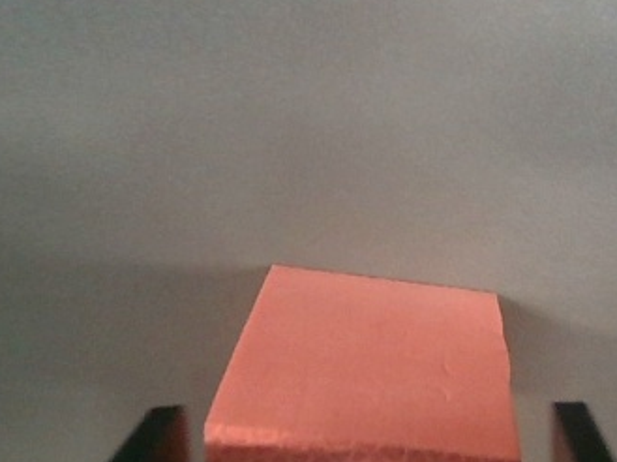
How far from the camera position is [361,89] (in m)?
0.170

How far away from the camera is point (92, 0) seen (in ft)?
0.566

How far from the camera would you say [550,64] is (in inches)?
6.32

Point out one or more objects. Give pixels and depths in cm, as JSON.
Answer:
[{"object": "orange block", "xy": [362, 427], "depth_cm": 13.6}]

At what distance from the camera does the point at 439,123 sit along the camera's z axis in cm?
17.0

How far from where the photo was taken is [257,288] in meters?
0.195

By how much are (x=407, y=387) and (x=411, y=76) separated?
7.0 cm

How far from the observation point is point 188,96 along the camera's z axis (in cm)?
17.8

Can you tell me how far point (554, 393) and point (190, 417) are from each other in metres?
0.101

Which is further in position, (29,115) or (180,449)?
(29,115)

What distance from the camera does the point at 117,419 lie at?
0.219m

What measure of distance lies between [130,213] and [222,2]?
0.059 m

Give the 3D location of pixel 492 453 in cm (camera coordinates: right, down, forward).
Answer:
(3.3, 3.9, 13.0)

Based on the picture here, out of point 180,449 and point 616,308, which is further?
point 616,308

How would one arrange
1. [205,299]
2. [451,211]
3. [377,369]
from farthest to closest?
[205,299]
[451,211]
[377,369]

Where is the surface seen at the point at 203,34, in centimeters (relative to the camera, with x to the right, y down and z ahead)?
(-2.4, -4.6, 17.1)

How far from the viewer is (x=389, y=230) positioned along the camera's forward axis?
18.3cm

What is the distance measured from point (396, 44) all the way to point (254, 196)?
52 millimetres
